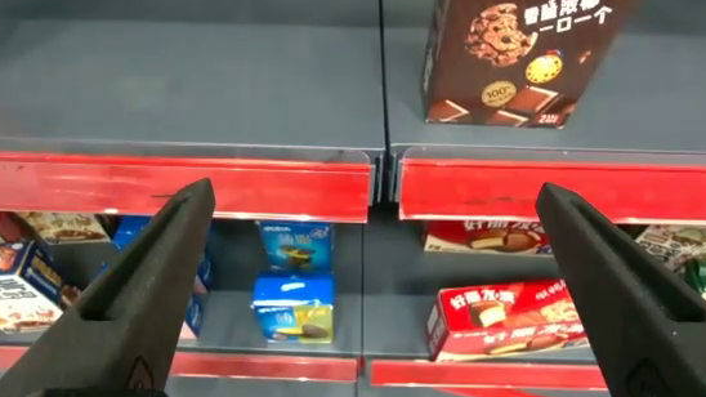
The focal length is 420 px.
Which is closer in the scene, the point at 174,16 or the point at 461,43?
the point at 461,43

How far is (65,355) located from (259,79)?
0.888 feet

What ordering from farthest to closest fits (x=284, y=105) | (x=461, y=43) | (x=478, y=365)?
(x=478, y=365), (x=284, y=105), (x=461, y=43)

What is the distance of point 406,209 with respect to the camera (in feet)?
0.895

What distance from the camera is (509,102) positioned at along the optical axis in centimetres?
26.1

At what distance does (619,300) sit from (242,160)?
22.6 cm

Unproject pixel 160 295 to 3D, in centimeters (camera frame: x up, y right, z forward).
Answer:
(-2.0, -4.0, 8.6)

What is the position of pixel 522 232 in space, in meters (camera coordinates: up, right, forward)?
(-0.054, 0.267, 0.665)

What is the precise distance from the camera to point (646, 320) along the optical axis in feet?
0.260

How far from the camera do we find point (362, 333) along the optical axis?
618 millimetres

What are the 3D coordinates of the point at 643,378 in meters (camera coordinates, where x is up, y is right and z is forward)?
(-0.035, 0.056, 0.080)

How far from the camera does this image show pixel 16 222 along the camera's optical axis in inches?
24.67

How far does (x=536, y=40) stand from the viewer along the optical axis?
0.228 meters

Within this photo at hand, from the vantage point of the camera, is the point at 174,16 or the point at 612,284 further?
the point at 174,16

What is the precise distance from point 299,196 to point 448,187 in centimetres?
9.7

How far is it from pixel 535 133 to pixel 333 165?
5.22 inches

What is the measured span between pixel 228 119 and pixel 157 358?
0.224 metres

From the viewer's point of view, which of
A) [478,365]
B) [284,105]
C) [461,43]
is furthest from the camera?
[478,365]

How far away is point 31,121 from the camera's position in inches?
11.28

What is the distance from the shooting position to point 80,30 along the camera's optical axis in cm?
35.2

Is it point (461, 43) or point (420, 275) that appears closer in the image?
point (461, 43)

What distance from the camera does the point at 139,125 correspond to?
0.283 m

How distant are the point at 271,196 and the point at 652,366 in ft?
0.757
